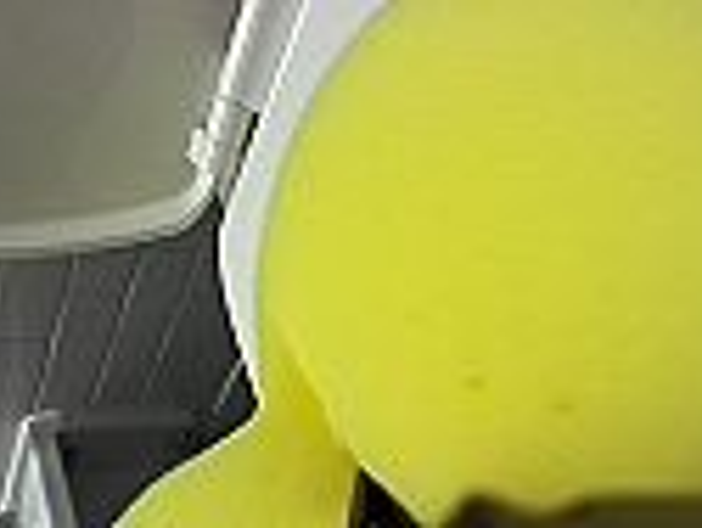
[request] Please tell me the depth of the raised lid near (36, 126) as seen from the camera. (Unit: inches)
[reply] That's 8.6 inches.
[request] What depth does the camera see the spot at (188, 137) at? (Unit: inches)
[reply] I'd say 9.7 inches.
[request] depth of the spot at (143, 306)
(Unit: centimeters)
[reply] Roughly 73.2 centimeters.
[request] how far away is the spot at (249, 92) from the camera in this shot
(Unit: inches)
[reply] It's about 9.0 inches away.
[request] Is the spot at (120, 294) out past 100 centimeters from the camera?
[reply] no
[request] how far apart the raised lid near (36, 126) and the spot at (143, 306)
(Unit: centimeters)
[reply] Approximately 55.7 centimeters.
